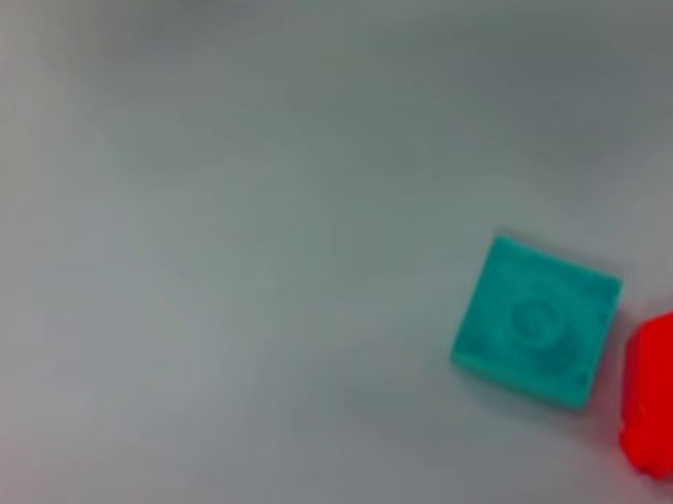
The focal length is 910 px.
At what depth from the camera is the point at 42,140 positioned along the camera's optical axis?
0.832 ft

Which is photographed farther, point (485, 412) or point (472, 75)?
point (472, 75)

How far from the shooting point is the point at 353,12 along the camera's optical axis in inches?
10.45

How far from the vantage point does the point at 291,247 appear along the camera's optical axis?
0.783ft

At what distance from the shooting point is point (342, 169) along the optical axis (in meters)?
0.247

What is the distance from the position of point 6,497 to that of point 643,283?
0.535ft

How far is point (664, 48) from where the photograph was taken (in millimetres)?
257

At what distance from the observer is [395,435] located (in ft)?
0.721

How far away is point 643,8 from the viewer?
262 mm

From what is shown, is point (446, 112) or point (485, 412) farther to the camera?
point (446, 112)

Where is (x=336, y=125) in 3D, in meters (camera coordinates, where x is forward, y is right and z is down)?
(0.252, 0.000, -0.035)

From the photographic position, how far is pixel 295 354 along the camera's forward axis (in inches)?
8.97

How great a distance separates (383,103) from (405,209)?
0.109 feet

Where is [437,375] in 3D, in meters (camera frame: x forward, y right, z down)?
(0.225, 0.025, 0.030)

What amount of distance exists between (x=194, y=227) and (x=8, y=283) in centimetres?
5.0

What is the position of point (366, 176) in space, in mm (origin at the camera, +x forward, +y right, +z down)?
(245, 8, -20)

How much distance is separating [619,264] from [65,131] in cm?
15.4

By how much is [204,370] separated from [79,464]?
36 millimetres

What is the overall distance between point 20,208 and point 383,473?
119 millimetres

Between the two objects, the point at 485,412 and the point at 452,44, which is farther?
the point at 452,44

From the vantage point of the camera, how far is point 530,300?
0.739 ft
